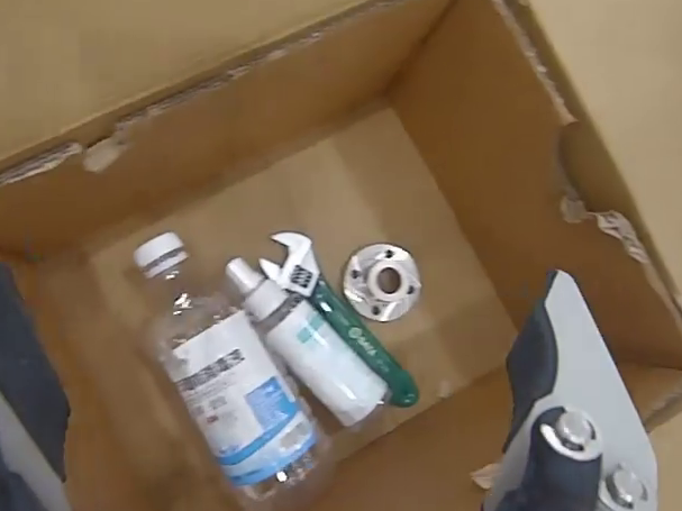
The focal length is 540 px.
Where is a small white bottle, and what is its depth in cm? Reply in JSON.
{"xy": [306, 340], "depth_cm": 34.4}
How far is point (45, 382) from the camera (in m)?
0.103
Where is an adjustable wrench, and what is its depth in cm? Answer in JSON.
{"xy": [363, 349], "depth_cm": 37.8}
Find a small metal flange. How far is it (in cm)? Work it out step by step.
Location: (382, 283)
Endpoints: (369, 245), (394, 320)
Span in the image = √((394 - 369)² + (320 - 245)²) = 79 px
Actual span ≈ 5.8 cm
Depth = focal length · actual span / span in the image = 540 · 5.8 / 79 = 39.6 cm
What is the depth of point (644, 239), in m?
0.260
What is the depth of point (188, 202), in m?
0.386
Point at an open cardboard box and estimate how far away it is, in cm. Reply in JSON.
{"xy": [510, 121], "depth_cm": 30.7}
